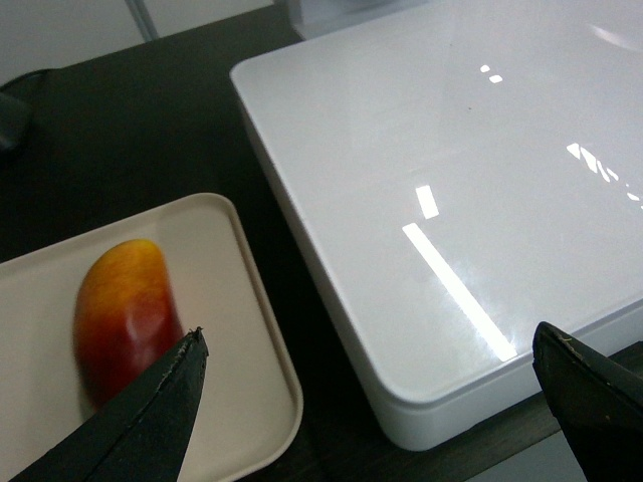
- Nudging the dark red mango so it sits further from the image's vertical centre line means moving it which way, right or left?
- left
- From the viewpoint of someone looking back toward the camera, is the dark red mango on their left or right?
- right
